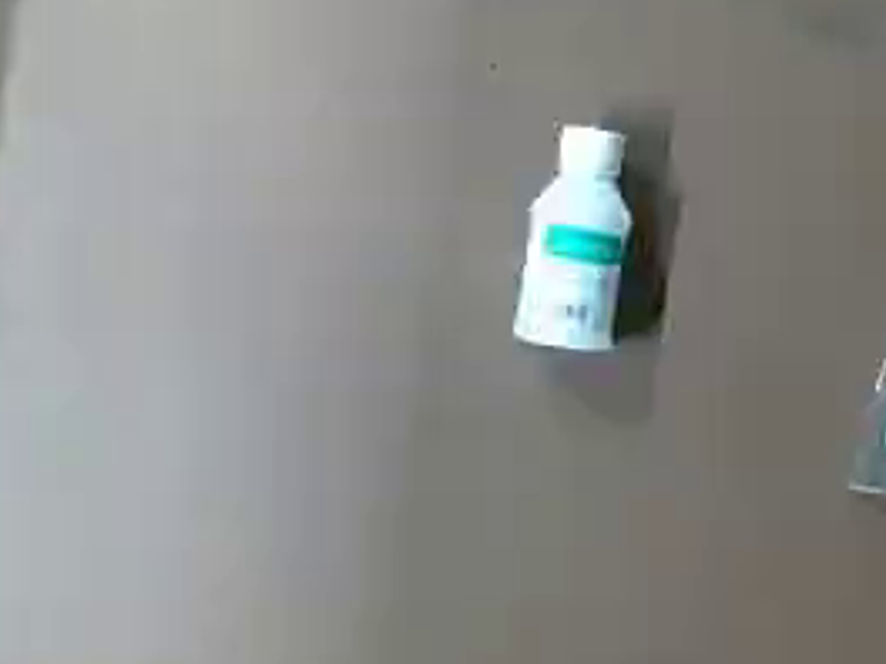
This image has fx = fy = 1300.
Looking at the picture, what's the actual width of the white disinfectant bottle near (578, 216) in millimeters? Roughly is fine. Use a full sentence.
The true width of the white disinfectant bottle near (578, 216) is 42 mm.
